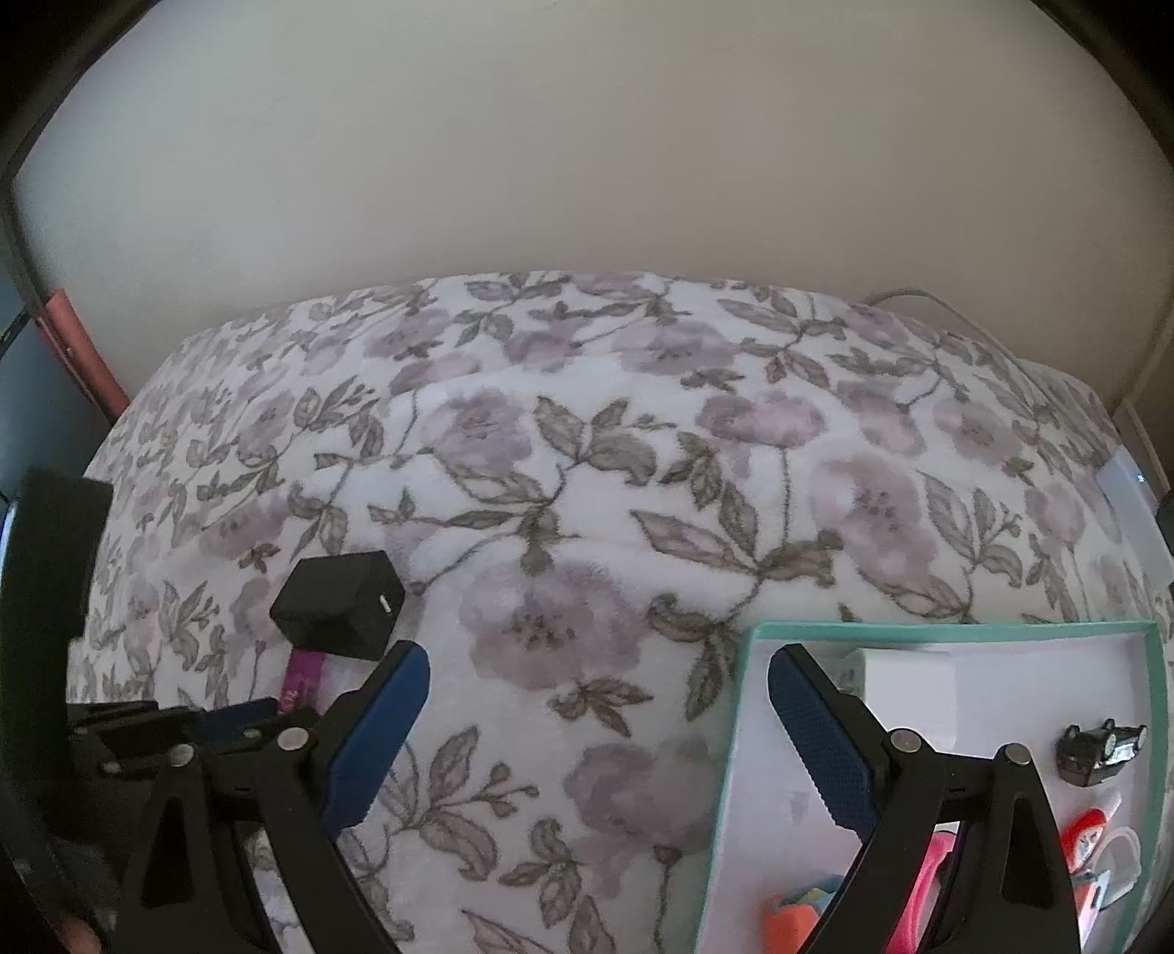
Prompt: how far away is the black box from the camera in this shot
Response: 15.2 cm

